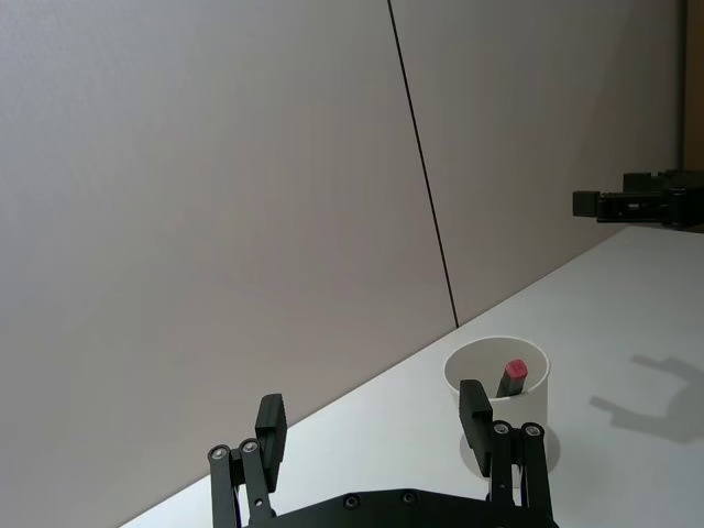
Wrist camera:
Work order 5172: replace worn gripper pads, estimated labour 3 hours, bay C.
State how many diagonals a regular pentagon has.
A regular pentagon has five diagonals.
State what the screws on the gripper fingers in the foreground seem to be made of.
The screws seem to be made of metal.
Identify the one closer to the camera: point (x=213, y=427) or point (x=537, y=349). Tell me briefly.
The closer one is point (x=537, y=349).
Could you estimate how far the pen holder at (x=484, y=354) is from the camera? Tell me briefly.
Its depth is about 15.2 inches.
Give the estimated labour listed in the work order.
The estimated labour is 3 hours.
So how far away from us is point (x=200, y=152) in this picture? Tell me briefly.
16.8 inches from the camera.
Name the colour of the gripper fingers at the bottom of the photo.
Black
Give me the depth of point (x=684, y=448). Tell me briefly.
It's about 14.5 inches away.
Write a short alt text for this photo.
A robot gripper faces a white cup holding a marker on a white tabletop, with another black device off to the right.
